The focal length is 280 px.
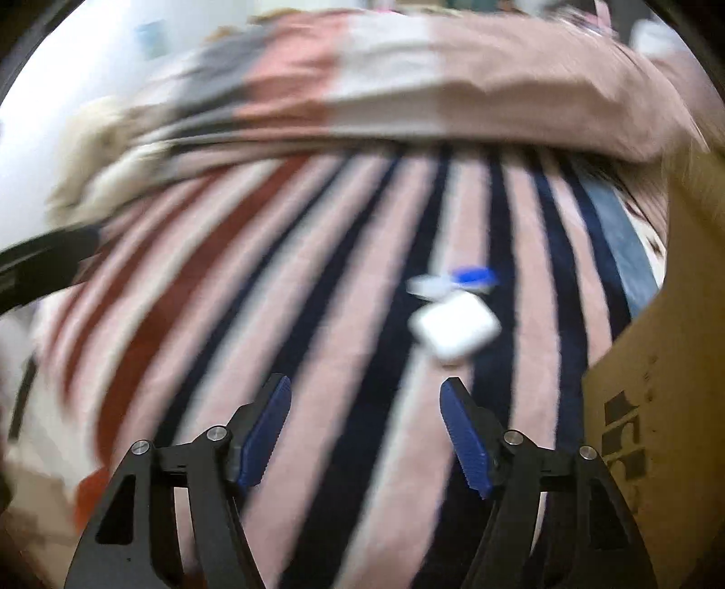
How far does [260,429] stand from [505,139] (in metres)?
0.448

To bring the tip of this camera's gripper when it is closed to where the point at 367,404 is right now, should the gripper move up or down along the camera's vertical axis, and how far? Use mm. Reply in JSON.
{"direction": "down", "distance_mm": 22}

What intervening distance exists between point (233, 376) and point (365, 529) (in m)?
0.135

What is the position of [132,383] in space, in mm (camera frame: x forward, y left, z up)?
(183, 207, -68)

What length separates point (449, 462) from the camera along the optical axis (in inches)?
5.39

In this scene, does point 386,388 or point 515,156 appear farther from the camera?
point 515,156

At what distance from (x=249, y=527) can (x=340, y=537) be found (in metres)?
0.057

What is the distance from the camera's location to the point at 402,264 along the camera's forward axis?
0.225m

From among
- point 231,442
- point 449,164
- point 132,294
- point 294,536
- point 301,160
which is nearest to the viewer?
point 231,442

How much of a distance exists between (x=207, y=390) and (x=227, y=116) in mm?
457

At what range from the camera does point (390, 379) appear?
17.1cm

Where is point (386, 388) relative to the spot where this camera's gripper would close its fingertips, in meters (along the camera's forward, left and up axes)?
(0.039, -0.014, -0.013)

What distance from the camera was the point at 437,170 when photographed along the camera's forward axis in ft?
1.036

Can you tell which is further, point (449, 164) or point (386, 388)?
point (449, 164)

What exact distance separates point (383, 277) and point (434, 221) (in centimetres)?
8.6

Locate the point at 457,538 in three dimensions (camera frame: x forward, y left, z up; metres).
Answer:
(0.109, -0.053, -0.127)

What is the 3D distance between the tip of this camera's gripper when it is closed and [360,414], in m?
0.042

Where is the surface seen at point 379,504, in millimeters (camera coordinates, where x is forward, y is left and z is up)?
(128, -10, -108)

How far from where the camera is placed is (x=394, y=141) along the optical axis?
1.262 ft

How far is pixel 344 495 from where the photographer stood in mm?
133

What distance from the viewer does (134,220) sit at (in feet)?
1.203

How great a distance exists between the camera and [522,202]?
0.860 ft

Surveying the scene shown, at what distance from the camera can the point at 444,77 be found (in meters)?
0.266

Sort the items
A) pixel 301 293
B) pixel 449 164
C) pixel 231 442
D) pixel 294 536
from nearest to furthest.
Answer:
pixel 231 442 → pixel 294 536 → pixel 301 293 → pixel 449 164

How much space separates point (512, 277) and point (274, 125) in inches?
16.43

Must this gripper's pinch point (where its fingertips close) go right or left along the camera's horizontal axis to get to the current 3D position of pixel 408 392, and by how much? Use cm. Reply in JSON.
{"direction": "right", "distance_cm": 2.8}

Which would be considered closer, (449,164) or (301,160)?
(449,164)
